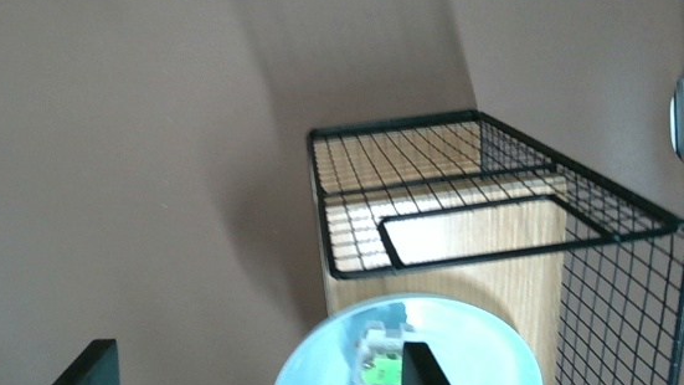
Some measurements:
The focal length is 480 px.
<question>Give the straight-line distance between the plate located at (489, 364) and the tool tip.
A: 469 millimetres B: 331 millimetres C: 234 millimetres D: 165 millimetres</question>
<answer>C: 234 millimetres</answer>
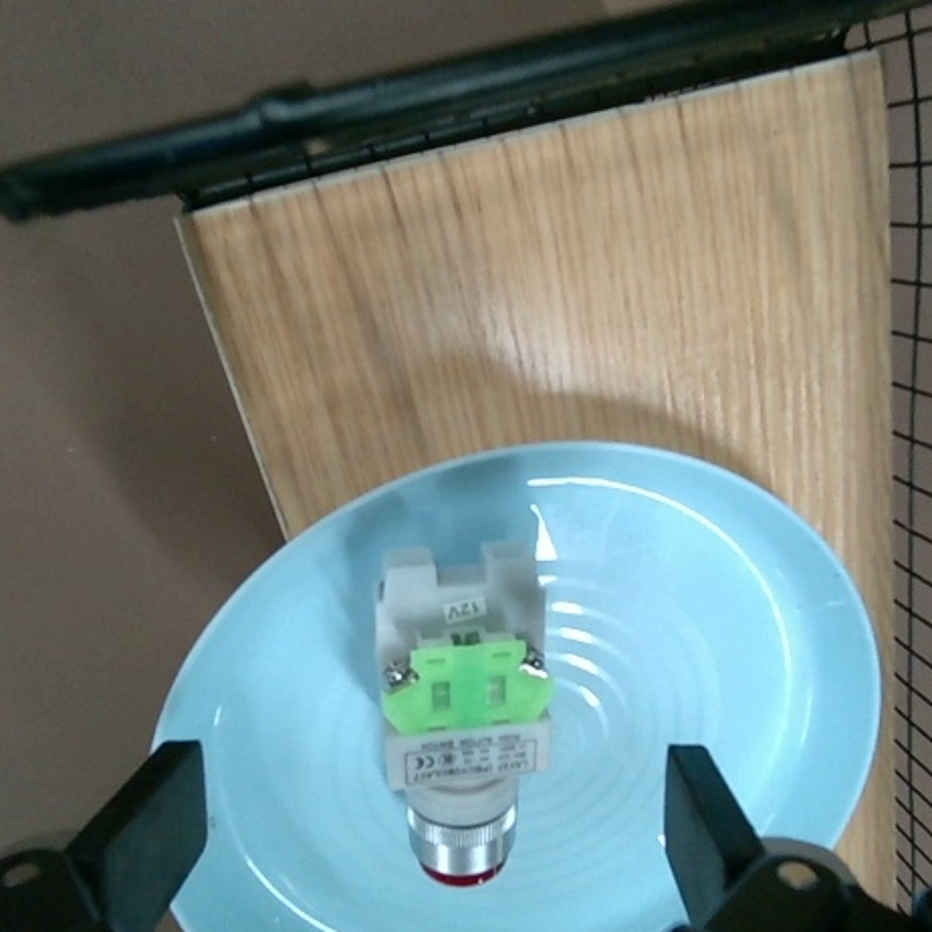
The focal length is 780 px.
<question>Give the straight-line distance between the plate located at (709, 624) and the tool tip.
A: 14 millimetres B: 48 millimetres C: 87 millimetres D: 26 millimetres</question>
<answer>C: 87 millimetres</answer>
